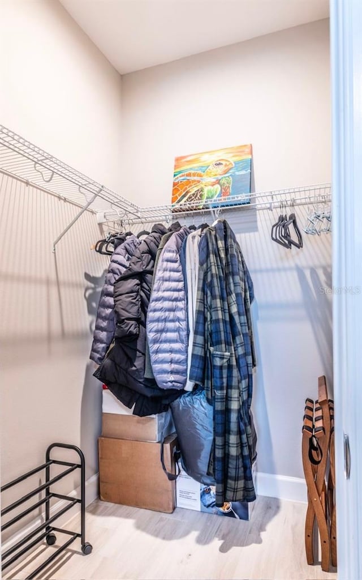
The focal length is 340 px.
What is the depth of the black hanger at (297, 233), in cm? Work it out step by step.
Edges: (289, 215), (300, 248)
True span ≈ 19.6 cm
Span in the image = sqrt((300 - 289)^2 + (248 - 215)^2) = 35 px
Depth = focal length * true span / span in the image = 340 * 19.6 / 35 = 190.4 cm
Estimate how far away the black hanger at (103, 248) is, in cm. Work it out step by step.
Edges: (94, 247), (114, 247)
True span ≈ 11.4 cm
Span in the image = 114 - 94 = 20 px
Depth = focal length * true span / span in the image = 340 * 11.4 / 20 = 193.8 cm
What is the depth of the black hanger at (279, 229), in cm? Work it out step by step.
Edges: (281, 214), (286, 248)
True span ≈ 19.2 cm
Span in the image = sqrt((286 - 281)^2 + (248 - 214)^2) = 34 px
Depth = focal length * true span / span in the image = 340 * 19.2 / 34 = 192.0 cm
